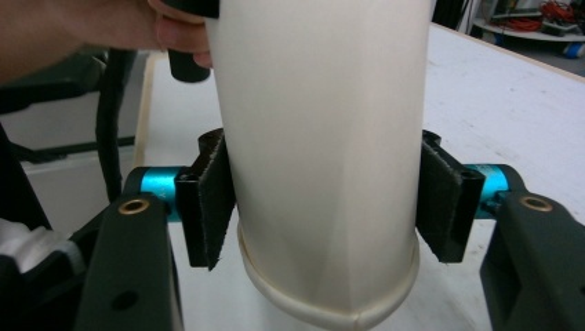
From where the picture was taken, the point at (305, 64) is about 0.064 meters away.
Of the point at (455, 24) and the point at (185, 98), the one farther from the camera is the point at (455, 24).
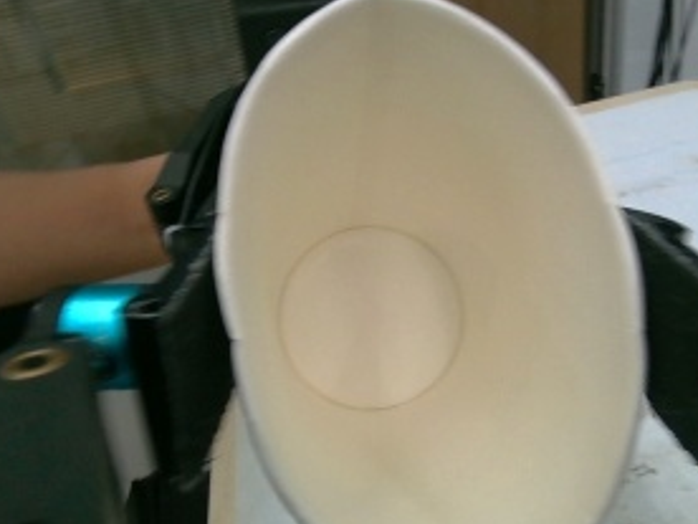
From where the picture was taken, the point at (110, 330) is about 0.085 meters away.
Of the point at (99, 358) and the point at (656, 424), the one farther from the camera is the point at (656, 424).
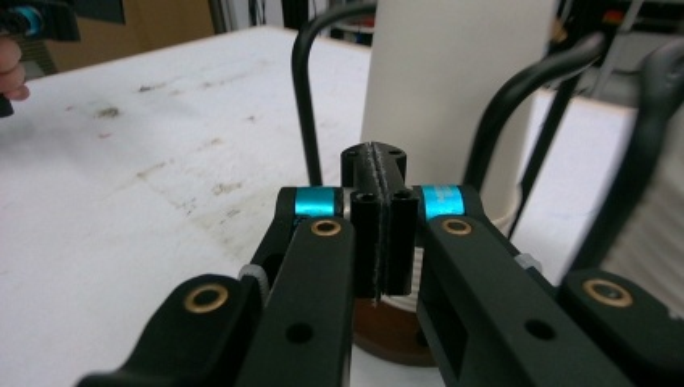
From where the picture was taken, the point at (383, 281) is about 0.087 meters away.
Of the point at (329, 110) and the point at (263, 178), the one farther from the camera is the point at (329, 110).
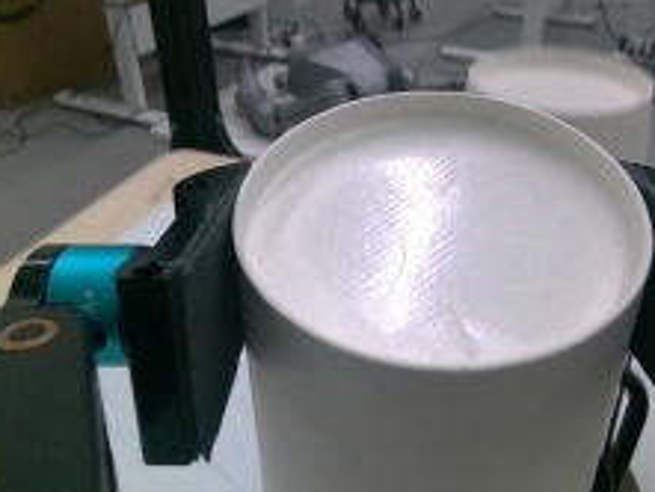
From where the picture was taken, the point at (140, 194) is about 0.559 meters away.
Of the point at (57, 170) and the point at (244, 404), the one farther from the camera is the point at (57, 170).
